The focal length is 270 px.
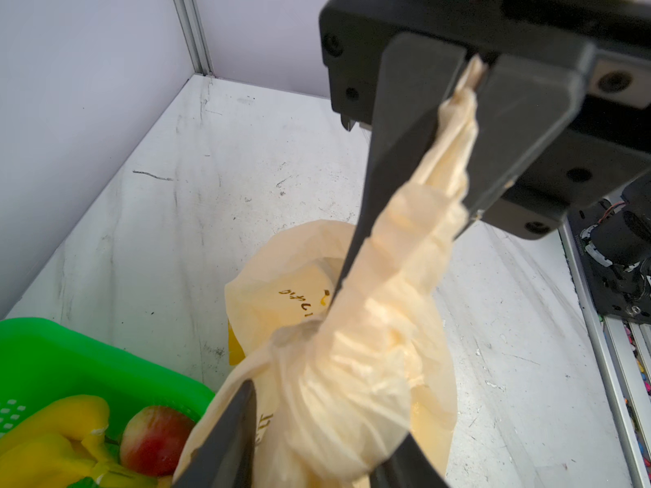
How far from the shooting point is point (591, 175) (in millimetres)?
89

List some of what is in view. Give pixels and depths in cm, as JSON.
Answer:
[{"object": "handle strip", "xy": [453, 139], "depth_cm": 6.2}]

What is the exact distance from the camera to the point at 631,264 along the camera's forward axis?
1.304ft

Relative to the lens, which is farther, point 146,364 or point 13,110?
point 13,110

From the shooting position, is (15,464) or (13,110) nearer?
(15,464)

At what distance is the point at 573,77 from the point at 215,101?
1.973 ft

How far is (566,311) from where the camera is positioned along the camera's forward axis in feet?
1.25

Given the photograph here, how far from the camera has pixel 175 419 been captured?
0.768 feet

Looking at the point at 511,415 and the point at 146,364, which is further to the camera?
the point at 511,415

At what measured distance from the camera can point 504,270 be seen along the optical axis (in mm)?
404

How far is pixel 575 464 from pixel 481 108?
39.8 centimetres

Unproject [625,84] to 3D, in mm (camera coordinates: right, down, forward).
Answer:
(76, -38, 74)

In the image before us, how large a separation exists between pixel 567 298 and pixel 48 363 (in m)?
0.60

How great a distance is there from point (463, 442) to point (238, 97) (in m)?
0.63

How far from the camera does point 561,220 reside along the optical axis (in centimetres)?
10.3

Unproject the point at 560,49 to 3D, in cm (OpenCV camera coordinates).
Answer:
(5.4, -4.2, 6.6)

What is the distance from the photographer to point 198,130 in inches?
19.44

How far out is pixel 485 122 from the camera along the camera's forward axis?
0.07 metres
